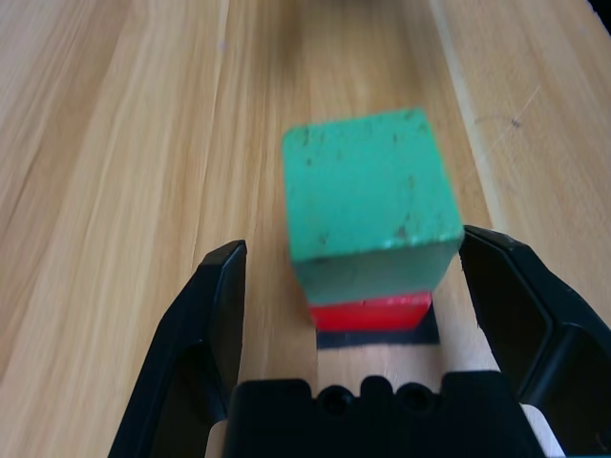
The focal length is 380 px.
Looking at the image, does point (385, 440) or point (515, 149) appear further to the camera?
point (515, 149)

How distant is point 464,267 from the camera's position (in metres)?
0.114

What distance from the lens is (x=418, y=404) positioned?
0.204 feet

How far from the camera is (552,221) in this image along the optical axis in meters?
0.165

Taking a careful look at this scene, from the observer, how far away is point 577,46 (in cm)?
21.1

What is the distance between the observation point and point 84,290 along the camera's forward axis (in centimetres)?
17.6

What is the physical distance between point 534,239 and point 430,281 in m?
0.086

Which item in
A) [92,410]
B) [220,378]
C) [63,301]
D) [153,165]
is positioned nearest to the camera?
[220,378]

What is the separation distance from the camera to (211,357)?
0.251ft

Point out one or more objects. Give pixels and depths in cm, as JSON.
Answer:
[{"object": "green block", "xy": [368, 197], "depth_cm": 9.0}]

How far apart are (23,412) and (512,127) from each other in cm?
25.8

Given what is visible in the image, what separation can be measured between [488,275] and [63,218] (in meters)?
0.202

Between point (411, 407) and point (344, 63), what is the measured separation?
209mm

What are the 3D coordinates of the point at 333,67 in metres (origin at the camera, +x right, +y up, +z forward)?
(0.016, 0.097, 0.226)

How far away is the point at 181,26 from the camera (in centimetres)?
26.0

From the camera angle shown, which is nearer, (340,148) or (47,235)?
(340,148)

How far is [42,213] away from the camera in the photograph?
200 mm

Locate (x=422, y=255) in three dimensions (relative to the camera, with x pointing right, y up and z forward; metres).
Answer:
(0.028, -0.006, 0.090)
